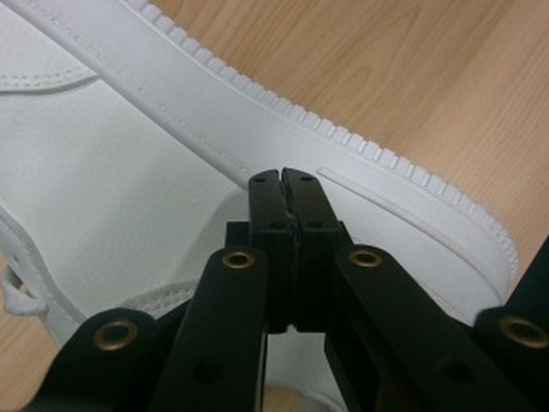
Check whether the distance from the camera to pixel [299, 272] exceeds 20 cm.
no
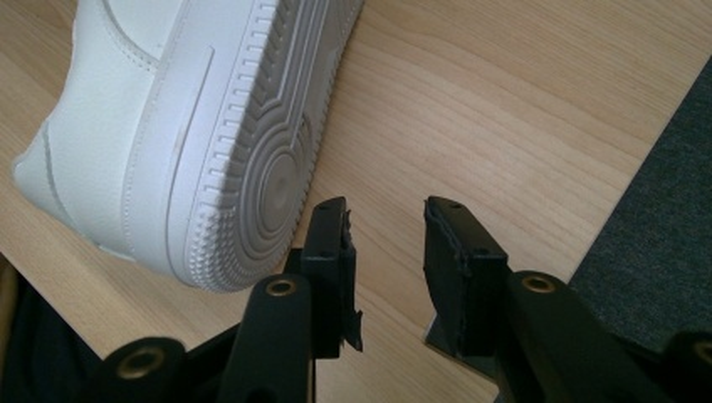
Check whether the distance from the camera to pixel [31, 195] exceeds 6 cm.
yes
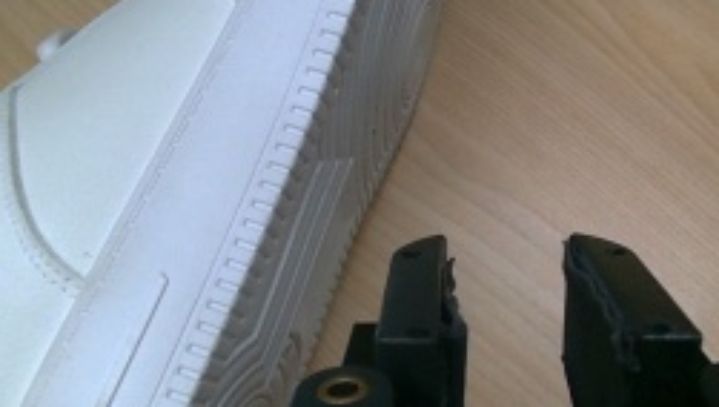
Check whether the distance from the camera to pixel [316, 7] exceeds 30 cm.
no
